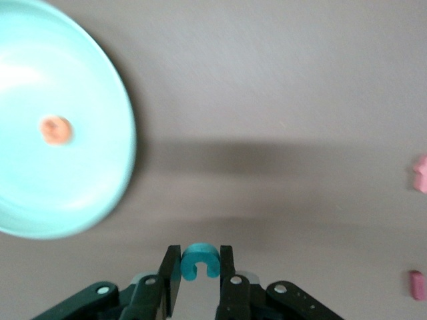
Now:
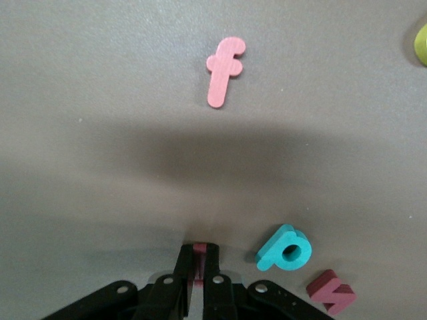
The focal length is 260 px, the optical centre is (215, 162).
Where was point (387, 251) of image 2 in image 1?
out of view
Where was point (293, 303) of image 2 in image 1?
on the gripper
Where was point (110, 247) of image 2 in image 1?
[349, 277]
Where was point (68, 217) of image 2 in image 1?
[325, 261]
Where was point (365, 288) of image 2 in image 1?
out of view
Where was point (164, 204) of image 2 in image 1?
[386, 247]
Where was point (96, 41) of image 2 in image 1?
[350, 162]
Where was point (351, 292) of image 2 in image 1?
out of view
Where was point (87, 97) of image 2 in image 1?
[343, 192]
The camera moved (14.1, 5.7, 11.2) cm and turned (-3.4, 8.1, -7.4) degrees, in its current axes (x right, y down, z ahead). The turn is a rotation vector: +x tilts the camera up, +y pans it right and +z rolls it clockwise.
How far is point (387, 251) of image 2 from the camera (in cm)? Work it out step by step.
In image 1: out of view, so can't triangulate
Depth by eye ~ 16.1 cm
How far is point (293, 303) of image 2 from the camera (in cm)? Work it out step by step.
In image 1: it moves with the camera, so can't triangulate
Depth by eye ~ 9.9 cm
